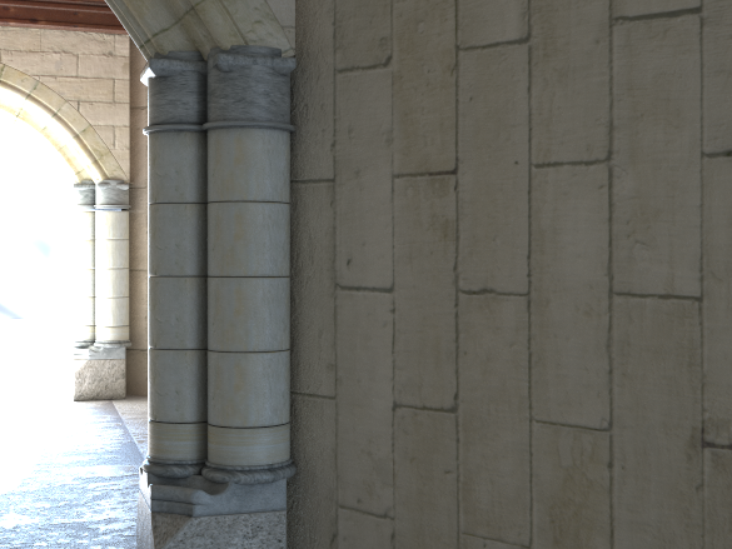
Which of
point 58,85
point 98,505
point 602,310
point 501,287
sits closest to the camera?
point 602,310

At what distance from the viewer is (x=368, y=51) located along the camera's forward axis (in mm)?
3355

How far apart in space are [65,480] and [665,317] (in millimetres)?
3861

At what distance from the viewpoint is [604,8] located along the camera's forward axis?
2.77 meters

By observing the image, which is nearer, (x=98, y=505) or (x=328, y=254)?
(x=328, y=254)

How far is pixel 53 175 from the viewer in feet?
35.0

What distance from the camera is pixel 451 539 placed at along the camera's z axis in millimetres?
3136

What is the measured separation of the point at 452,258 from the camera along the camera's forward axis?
313 centimetres

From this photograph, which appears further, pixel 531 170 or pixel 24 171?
pixel 24 171

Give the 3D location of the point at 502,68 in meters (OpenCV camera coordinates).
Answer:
(0.37, -0.56, 3.00)

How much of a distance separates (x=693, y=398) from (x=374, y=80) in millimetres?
1372

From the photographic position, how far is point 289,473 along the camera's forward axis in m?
3.49

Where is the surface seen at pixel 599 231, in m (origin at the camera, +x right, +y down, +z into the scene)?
(0.59, -0.11, 2.78)

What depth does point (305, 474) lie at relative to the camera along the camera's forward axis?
11.7ft

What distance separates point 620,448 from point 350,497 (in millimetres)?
993

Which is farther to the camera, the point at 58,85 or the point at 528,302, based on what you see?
the point at 58,85

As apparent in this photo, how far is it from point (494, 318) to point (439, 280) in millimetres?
224

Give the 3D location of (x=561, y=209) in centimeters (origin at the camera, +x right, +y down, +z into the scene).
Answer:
(51, -17, 286)

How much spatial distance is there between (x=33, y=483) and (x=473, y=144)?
3.49 metres

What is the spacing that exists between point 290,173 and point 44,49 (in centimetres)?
589

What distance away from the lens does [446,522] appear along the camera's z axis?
124 inches

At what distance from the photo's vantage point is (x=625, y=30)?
8.95ft

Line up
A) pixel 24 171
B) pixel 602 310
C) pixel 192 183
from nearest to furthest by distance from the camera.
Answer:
pixel 602 310 → pixel 192 183 → pixel 24 171
